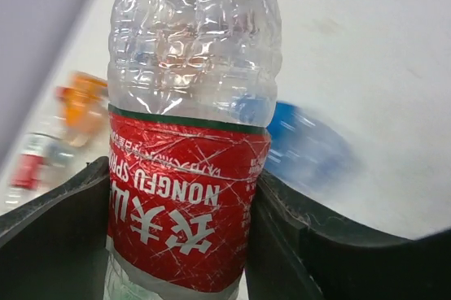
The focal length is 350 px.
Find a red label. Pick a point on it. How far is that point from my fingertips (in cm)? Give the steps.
Where the fingertips would meet: at (176, 165), depth ≈ 14.9 cm
Red label: at (185, 161), depth ≈ 9.2 cm
Forward = object depth - fingertip depth = 9.2 - 14.9 = -5.7 cm
Right of the fingertips ≈ 0.3 cm
Down from the fingertips ≈ -0.8 cm
Distance = √(forward² + right² + down²) = √((-5.7)² + 0.3² + (-0.8)²) = 5.8 cm
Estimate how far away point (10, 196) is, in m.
0.654
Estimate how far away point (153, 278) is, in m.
0.096
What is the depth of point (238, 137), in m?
0.095
